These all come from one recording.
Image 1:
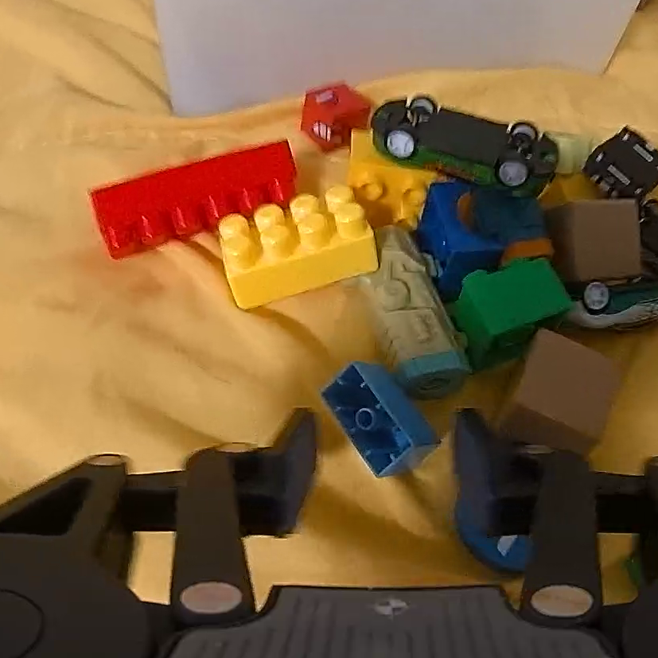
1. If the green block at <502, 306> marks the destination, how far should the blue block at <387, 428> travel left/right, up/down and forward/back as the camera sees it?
right 0.034 m / up 0.033 m / forward 0.014 m
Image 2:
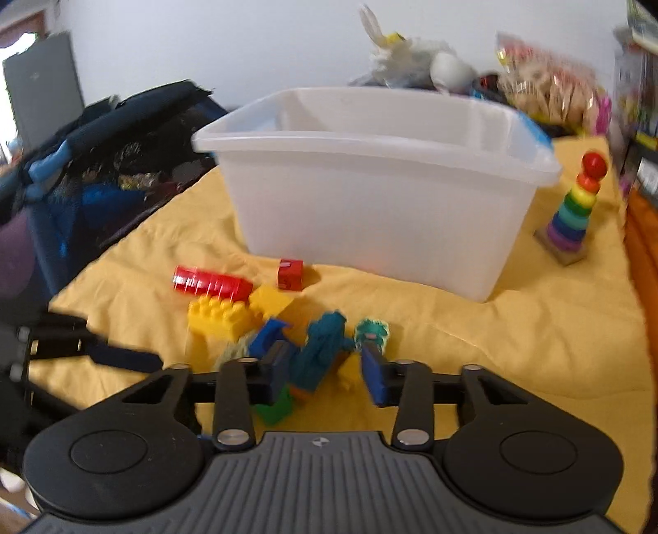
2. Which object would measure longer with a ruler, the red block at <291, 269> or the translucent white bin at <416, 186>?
the translucent white bin
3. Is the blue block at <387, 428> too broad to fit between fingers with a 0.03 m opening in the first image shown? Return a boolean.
false
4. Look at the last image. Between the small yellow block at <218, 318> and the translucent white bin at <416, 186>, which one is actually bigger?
the translucent white bin
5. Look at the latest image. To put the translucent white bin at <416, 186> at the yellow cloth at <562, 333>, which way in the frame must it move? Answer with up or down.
down
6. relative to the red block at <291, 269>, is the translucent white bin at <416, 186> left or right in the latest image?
right
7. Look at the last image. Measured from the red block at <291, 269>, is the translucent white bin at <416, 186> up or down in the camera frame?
up
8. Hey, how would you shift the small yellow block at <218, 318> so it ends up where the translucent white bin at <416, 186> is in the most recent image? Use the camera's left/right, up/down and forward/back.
right 0.135 m / up 0.086 m / back 0.033 m
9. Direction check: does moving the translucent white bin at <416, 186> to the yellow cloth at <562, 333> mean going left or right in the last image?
right
